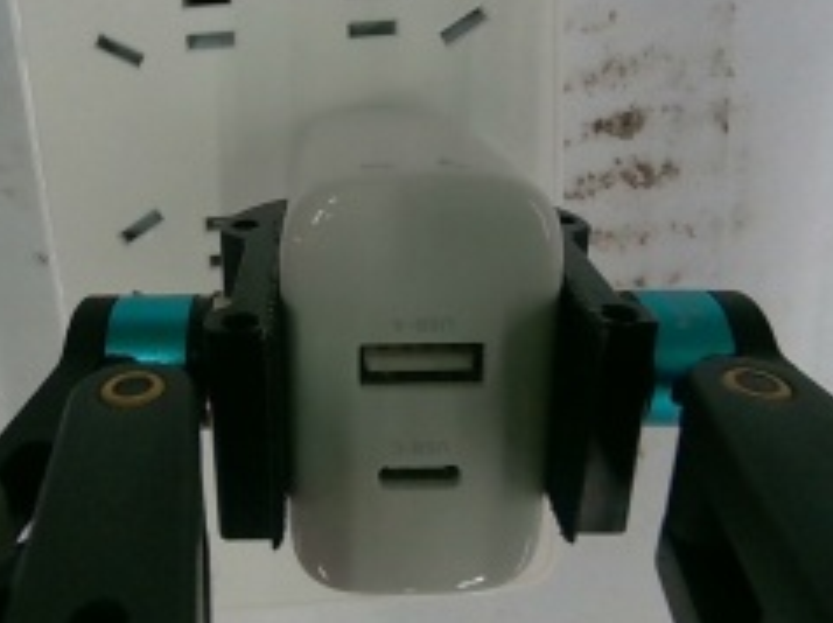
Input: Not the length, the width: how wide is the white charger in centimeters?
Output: about 2.9 cm
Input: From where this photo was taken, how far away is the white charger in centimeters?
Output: about 8.0 cm
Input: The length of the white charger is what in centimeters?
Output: about 6.9 cm
